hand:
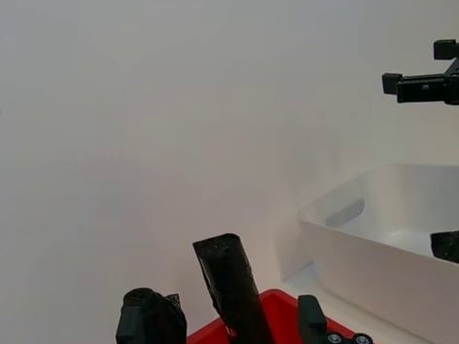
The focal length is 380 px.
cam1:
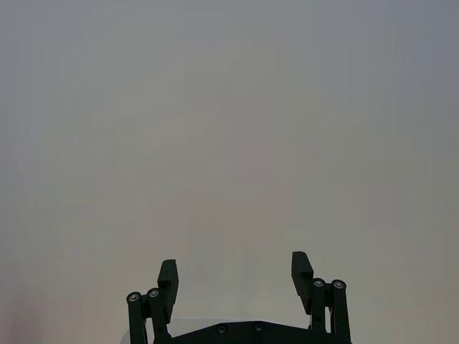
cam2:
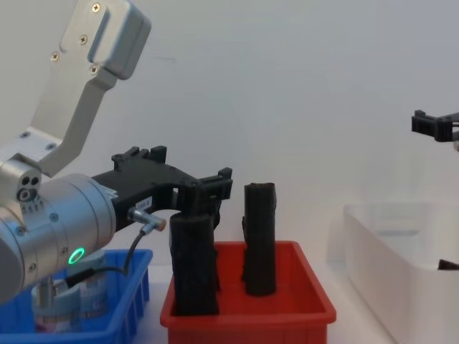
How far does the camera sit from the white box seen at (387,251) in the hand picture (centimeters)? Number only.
38
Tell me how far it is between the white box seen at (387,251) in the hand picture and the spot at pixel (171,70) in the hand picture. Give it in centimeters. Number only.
31
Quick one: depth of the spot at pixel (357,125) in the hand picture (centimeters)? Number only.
62
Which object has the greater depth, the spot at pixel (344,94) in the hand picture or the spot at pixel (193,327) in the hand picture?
spot at pixel (344,94) in the hand picture
